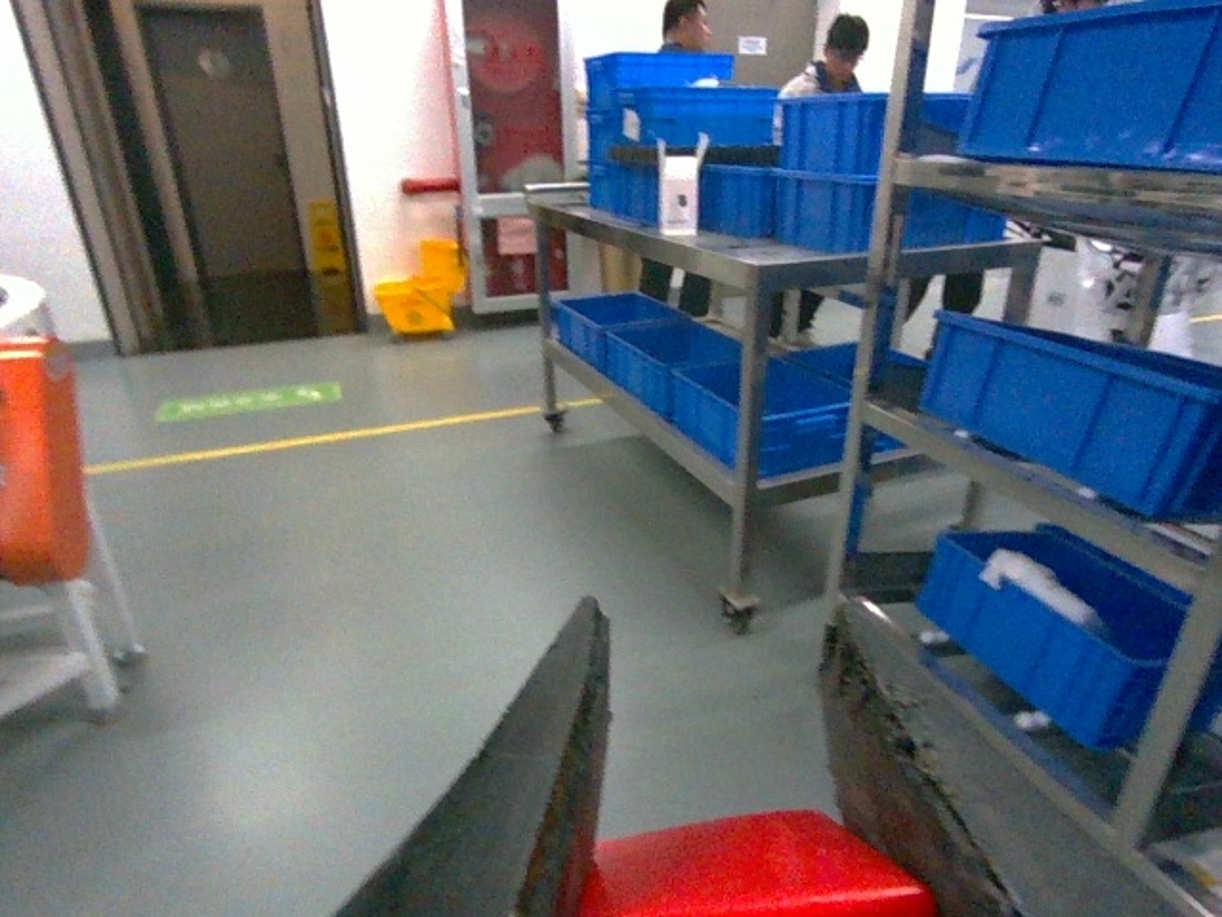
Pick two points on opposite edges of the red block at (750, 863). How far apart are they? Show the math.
Physical span ≈ 2.9 cm
Endpoints: (594, 863), (894, 863)
Span in the image = 894 − 594 = 300 px
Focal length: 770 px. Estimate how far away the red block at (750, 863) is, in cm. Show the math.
Depth = focal length × physical span ÷ span in the image = 770 × 2.9 ÷ 300 = 7.4 cm
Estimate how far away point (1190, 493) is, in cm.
98.3
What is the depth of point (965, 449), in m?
1.191
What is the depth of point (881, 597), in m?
1.630
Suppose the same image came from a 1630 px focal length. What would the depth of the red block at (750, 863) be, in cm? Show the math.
Depth = focal length × physical span ÷ span in the image = 1630 × 2.9 ÷ 300 = 15.8 cm
